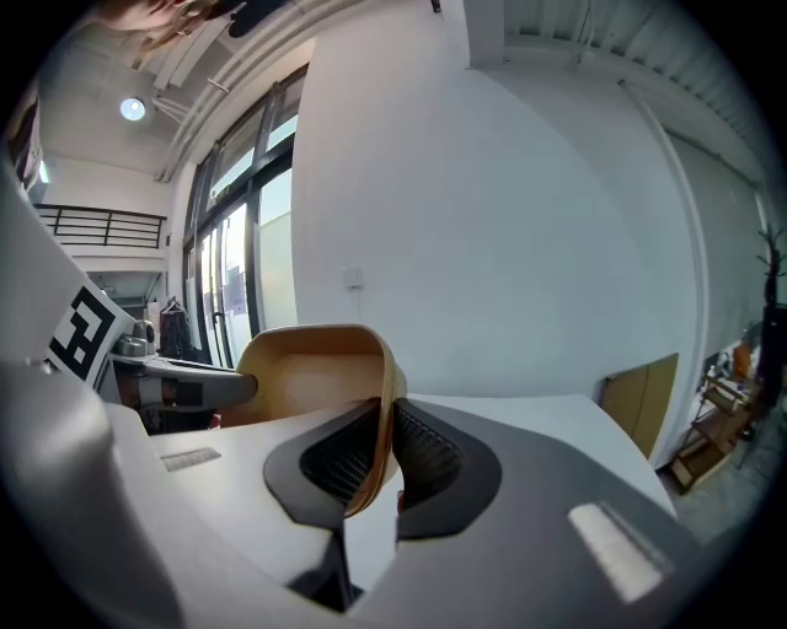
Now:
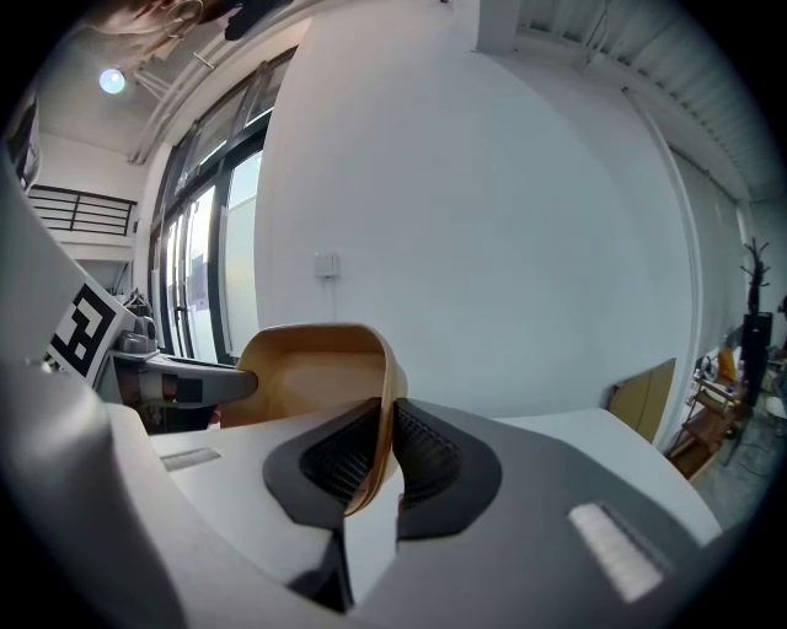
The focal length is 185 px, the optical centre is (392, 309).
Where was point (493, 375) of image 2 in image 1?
[488, 366]
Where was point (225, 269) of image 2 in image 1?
[261, 279]
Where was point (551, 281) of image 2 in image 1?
[538, 286]
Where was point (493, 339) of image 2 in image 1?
[487, 336]
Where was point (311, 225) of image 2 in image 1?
[339, 246]
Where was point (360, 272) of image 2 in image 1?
[380, 283]
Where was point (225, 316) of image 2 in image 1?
[263, 320]
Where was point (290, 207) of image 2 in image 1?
[321, 230]
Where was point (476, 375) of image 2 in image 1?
[474, 365]
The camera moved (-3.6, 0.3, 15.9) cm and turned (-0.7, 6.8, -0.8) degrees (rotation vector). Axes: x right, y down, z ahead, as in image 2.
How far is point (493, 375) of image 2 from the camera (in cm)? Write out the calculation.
In image 1: (488, 366)
Lens distortion: too large to triangulate
Depth by eye ≈ 53.3 cm
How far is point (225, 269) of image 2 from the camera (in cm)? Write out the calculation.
In image 1: (261, 279)
Lens distortion: too large to triangulate
Depth by eye ≈ 119.0 cm
